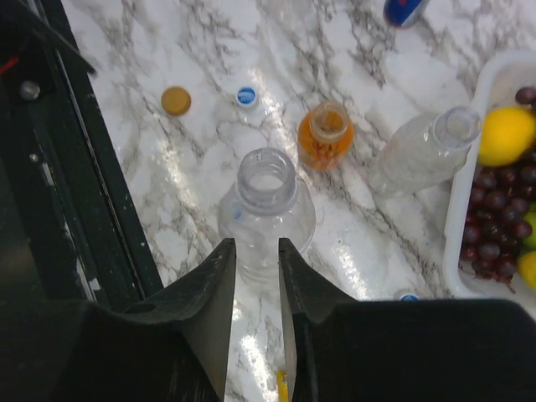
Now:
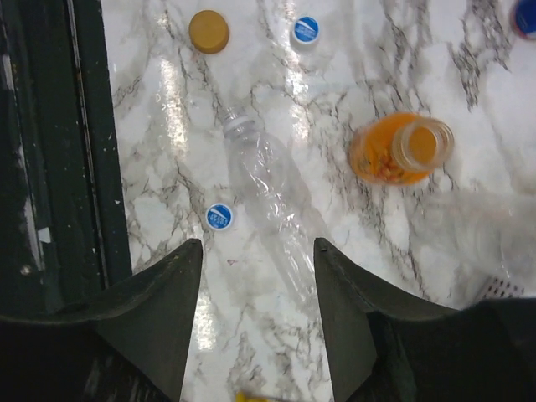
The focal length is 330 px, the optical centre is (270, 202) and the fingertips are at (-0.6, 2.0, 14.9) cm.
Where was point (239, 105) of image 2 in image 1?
[211, 143]
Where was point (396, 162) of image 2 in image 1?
[321, 142]
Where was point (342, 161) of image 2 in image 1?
[297, 158]
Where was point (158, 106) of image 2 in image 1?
[154, 163]
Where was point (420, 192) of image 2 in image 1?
[367, 160]
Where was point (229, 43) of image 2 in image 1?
[192, 103]
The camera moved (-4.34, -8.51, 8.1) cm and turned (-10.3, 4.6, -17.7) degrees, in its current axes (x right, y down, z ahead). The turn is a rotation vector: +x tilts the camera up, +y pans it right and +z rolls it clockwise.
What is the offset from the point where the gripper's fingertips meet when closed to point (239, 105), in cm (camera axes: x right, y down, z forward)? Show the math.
Match in image 1: (211, 143)
Lens distortion: small
Without the rotation = (211, 143) rotated by (10.3, -4.6, 17.7) degrees = (211, 58)
Shift in y = 58 − 105 = -47 px
Pixels from centre = 58 − 202 = -144 px
Depth = (focal length × move down − pixels from centre × move ahead) / shift = (330 × (-8.51) − (-144) × 8.1) / (-47) = (-2808.3 − (-1166.4)) / (-47) = -1641.9 / (-47) = 34.9 cm
Right of the camera = (x − centre x) × depth / focal length = (239 − 270) × 34.9 / 330 = -3.3 cm
Down from the camera = (y − centre y) × depth / focal length = (105 − 202) × 34.9 / 330 = -10.3 cm
Offset = (right, down, depth) − fingertips = (-3.3, -10.3, 34.9) − (-0.6, 2.0, 14.9) = (-2.7, -12.3, 20.0) cm
Would the fingertips close on that exact spot? no
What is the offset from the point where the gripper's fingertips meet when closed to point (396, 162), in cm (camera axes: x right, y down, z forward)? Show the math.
Match in image 1: (321, 142)
Lens distortion: small
Without the rotation = (321, 142) rotated by (10.3, -4.6, 17.7) degrees = (322, 95)
Shift in x = 322 − 396 = -74 px
Pixels from centre = 322 − 270 = 52 px
Depth = (focal length × move right − pixels from centre × move ahead) / shift = (330 × (-4.34) − 52 × 8.1) / (-74) = (-1432.2 − 421.2) / (-74) = -1853.4 / (-74) = 25.0 cm
Right of the camera = (x − centre x) × depth / focal length = (396 − 270) × 25.0 / 330 = 9.5 cm
Down from the camera = (y − centre y) × depth / focal length = (162 − 202) × 25.0 / 330 = -3.0 cm
Offset = (right, down, depth) − fingertips = (9.5, -3.0, 25.0) − (-0.6, 2.0, 14.9) = (10.1, -5.0, 10.1) cm
Would the fingertips close on that exact spot? no
